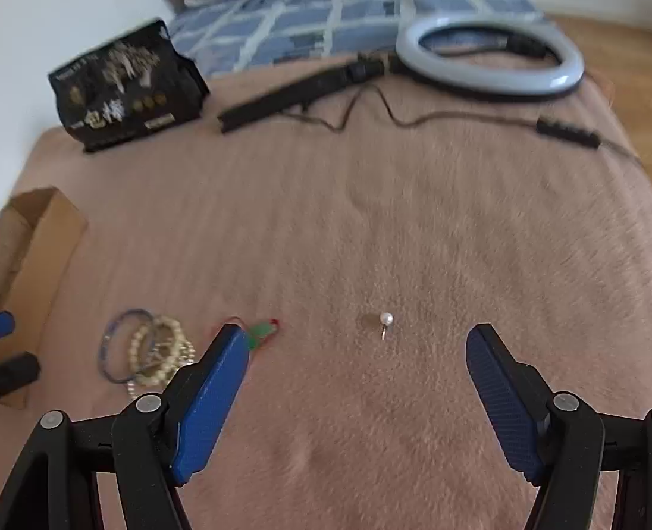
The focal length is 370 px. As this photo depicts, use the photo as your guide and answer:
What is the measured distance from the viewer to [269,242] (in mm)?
301

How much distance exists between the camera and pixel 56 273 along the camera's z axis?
335mm

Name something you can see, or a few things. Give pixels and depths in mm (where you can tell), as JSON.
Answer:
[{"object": "pearl earring", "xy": [386, 320], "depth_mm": 239}, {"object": "ring light", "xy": [490, 60]}]

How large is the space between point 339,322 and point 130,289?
0.663 ft

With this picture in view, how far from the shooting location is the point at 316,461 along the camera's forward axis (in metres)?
0.204

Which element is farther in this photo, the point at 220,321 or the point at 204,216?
the point at 204,216

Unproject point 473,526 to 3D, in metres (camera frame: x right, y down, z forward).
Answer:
(0.080, 0.155, 0.160)

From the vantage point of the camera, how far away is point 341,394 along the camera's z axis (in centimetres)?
22.3

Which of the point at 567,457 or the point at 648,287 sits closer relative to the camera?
the point at 567,457

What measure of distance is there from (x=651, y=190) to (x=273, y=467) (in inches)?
15.56

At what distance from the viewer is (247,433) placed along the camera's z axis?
0.222 meters

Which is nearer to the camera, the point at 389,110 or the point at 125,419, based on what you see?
the point at 125,419

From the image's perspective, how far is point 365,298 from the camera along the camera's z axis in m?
0.253

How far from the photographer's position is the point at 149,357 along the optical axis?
0.877 ft

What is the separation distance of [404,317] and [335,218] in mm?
105

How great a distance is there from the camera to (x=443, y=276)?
247mm

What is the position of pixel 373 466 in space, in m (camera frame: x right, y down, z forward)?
(0.026, 0.122, 0.195)

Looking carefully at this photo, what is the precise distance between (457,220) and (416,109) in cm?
15.2
